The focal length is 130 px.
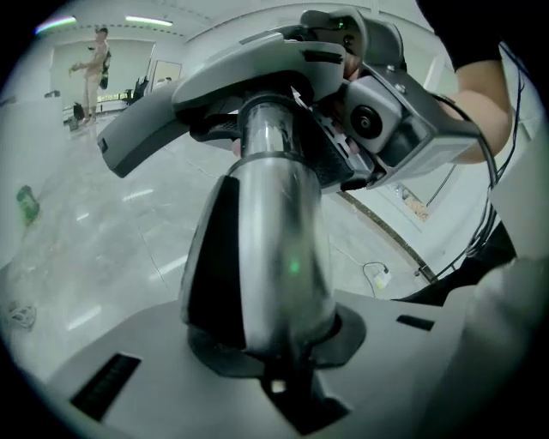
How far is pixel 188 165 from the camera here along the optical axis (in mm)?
798

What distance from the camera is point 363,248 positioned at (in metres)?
0.871

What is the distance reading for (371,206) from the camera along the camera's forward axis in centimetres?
145.1

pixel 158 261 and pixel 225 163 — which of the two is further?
pixel 225 163

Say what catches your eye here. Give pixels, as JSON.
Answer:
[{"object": "shiny tube", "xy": [279, 232]}]

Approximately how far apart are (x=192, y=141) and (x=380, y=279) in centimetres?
209.8

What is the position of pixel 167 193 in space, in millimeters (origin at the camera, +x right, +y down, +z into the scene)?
(-534, -119, 544)

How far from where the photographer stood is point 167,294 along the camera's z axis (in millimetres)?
280

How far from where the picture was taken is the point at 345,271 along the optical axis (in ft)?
2.046

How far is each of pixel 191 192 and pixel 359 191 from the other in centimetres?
176.8

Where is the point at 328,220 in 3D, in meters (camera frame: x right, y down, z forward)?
(0.425, 0.029, 0.960)

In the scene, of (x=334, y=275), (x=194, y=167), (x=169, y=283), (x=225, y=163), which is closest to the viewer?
(x=169, y=283)

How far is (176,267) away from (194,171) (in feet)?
2.199

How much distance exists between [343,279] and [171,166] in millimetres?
1238

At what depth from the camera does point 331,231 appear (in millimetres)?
866

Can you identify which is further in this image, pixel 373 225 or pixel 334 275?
pixel 373 225

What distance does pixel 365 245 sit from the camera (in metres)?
0.919

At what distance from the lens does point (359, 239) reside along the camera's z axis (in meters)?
0.944
